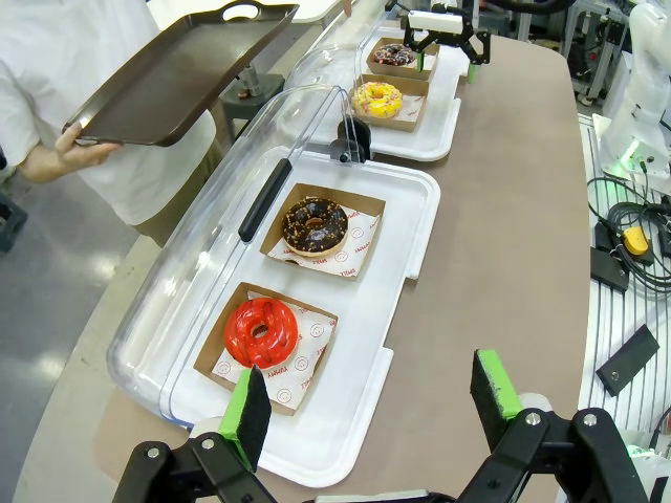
Need depth of the red donut at (263,330) from the camera. -> Around 0.45 m.
If I'm looking through this camera, how far away is the chocolate donut at (316,222)? -> Around 0.53 m.
how far apart the chocolate donut at (316,222) and the red donut at (263,330) -> Around 0.17 m.
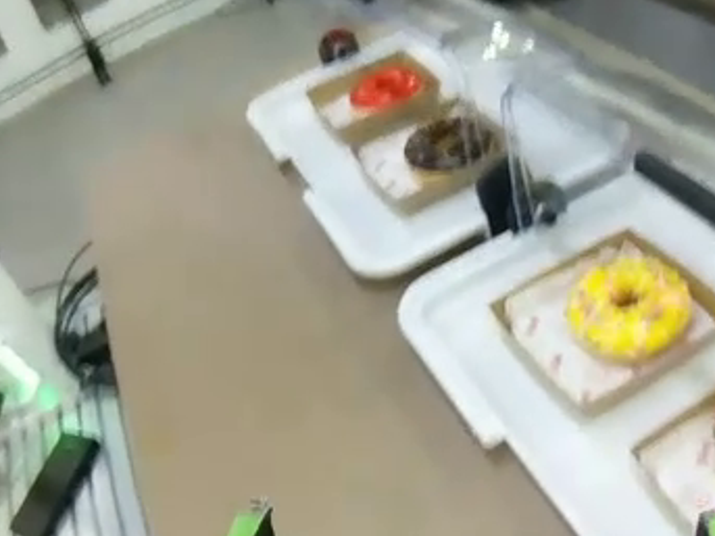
Need depth of the brown counter at (299,424) from the camera. -> Around 0.60 m.
If I'm looking through this camera, how far away is the spot at pixel (311,40)? -> Around 3.40 m.
how far apart the spot at pixel (26,34) and the brown counter at (299,424) -> Around 4.11 m.
